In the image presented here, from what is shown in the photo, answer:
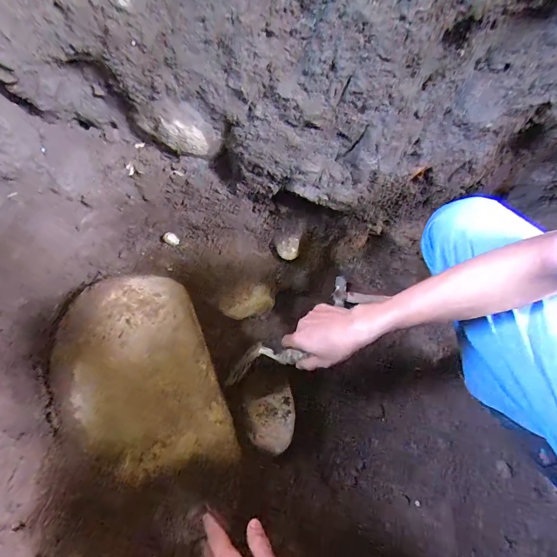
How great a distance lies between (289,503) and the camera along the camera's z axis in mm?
572

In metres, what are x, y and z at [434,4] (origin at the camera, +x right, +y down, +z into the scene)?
(0.187, -0.329, 0.400)

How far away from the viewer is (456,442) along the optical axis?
0.64 metres

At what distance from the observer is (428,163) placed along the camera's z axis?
1.869 feet

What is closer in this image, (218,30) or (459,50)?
(218,30)

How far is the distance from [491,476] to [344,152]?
2.068ft

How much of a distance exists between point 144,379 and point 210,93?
43.7 cm

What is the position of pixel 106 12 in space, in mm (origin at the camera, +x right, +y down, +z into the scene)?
(-224, -347, 435)

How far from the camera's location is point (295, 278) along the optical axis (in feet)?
2.31

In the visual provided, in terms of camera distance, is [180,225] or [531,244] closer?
[531,244]

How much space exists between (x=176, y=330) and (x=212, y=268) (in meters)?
0.19

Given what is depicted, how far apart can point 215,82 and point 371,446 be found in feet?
2.27

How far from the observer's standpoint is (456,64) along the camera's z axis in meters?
0.51

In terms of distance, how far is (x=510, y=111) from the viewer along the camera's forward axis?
1.693 feet

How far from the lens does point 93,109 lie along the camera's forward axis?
0.55m

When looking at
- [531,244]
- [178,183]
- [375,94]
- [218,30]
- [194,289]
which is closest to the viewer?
[531,244]

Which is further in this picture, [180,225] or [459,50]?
[180,225]

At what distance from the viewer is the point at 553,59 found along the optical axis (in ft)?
1.57

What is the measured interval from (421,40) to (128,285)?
1.754 ft

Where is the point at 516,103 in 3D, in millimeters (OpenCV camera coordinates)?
(363, -267, 509)

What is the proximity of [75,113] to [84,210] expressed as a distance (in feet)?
0.51

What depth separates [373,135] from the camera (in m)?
0.53

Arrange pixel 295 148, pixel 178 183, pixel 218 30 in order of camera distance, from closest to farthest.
1. pixel 218 30
2. pixel 295 148
3. pixel 178 183
